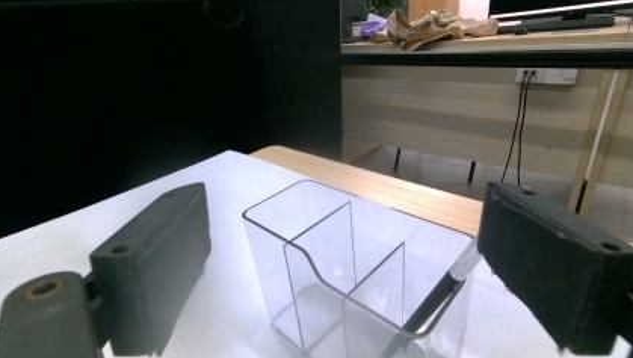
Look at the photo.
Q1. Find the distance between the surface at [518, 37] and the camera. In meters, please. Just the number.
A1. 1.17

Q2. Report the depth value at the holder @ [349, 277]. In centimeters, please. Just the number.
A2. 24

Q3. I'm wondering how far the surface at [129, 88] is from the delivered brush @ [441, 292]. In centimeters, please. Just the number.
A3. 124

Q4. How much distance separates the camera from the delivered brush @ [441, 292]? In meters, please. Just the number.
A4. 0.15

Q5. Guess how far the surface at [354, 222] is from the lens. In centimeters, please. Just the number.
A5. 22

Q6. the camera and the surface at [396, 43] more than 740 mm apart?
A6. yes

